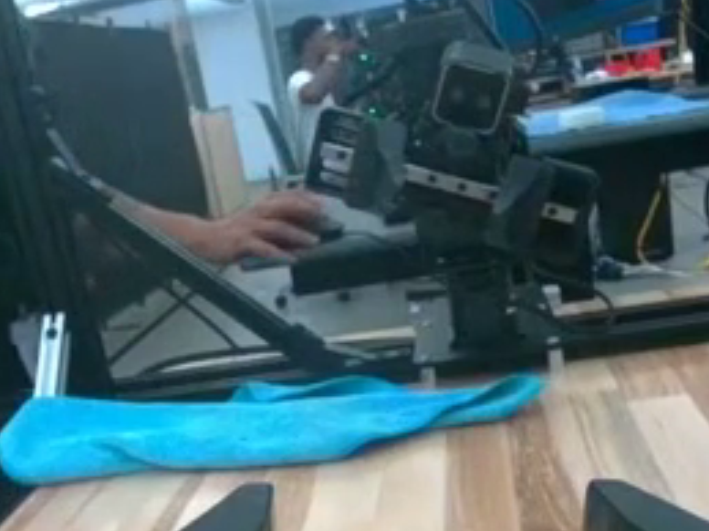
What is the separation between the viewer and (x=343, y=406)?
0.689 metres

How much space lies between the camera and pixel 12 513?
2.081 feet

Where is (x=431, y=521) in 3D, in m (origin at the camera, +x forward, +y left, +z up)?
(0.517, -0.045, -0.152)

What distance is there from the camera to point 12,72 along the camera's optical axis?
758mm

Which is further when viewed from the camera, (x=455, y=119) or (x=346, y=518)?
(x=455, y=119)

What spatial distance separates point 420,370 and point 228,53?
4.795m

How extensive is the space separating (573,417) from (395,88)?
26.8cm

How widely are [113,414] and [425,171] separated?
33.1 centimetres

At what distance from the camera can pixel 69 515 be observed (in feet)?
2.023

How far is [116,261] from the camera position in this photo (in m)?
0.840

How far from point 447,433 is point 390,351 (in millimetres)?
187

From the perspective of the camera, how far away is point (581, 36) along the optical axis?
1.171 m

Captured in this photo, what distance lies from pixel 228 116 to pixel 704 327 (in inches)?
187.95

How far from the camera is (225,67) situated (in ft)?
17.441

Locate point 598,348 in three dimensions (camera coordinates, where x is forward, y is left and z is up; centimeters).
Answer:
(75.9, -20.8, -7.2)

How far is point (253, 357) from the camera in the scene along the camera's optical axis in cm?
84.0

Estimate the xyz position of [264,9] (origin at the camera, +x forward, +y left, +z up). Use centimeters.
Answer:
(523.1, 51.7, 144.0)

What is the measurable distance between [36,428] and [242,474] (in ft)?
0.627

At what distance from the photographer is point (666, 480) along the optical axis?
1.697 feet
